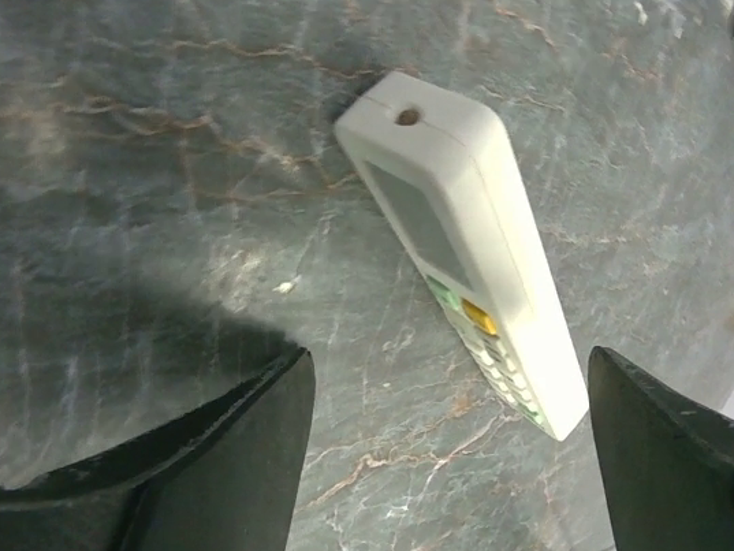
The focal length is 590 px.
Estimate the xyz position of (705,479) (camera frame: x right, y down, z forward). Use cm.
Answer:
(4.5, 2.7, 7.1)

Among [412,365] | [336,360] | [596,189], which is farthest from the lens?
[596,189]

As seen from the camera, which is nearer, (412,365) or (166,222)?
(166,222)

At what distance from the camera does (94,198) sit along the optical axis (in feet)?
0.35

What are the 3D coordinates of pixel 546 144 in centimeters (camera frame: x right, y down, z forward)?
(5.8, -4.2, 18.5)

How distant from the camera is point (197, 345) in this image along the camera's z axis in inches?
5.24

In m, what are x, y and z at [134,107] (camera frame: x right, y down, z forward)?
(-0.038, -0.028, 0.105)

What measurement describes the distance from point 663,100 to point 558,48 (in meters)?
0.09

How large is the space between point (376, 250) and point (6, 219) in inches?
3.16

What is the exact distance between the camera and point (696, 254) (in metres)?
0.34

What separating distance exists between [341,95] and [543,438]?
0.23 meters

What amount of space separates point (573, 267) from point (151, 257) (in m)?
0.17

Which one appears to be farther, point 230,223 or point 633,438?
point 230,223

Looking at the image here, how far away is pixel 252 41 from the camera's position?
4.42 inches

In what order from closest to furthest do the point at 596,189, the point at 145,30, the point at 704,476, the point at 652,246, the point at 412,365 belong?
the point at 704,476 → the point at 145,30 → the point at 412,365 → the point at 596,189 → the point at 652,246

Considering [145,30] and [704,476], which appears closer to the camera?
[704,476]

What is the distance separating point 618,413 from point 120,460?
8.8cm

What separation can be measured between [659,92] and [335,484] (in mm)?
190

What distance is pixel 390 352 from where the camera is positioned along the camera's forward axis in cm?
17.8

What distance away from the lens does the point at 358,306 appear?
0.527 ft

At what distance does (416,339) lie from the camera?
7.26 inches

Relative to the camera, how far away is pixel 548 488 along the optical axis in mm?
333

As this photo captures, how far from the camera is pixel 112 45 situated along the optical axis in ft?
0.33
